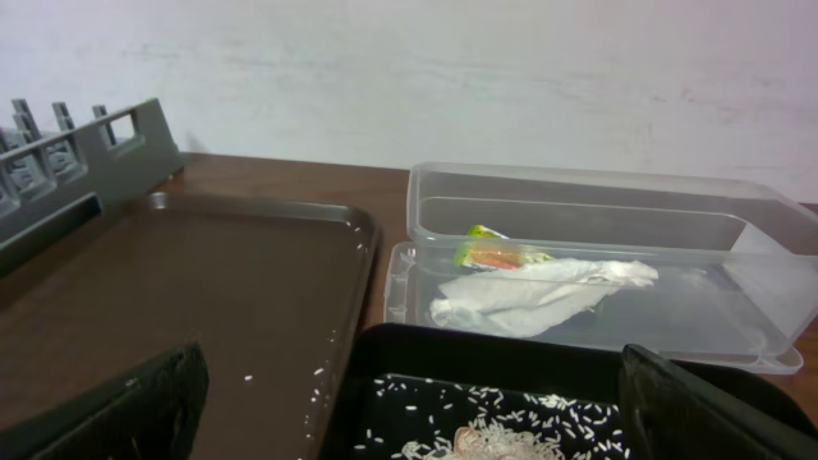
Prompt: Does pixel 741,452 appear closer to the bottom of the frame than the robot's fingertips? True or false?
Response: True.

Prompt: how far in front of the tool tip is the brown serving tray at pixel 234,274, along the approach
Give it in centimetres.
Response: About 25.7 centimetres, forward only.

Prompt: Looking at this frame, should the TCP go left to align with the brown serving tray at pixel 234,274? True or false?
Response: True

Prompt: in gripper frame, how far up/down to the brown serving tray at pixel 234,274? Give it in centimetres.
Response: It's 12.6 centimetres down.

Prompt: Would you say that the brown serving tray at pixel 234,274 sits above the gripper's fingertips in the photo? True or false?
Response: True.

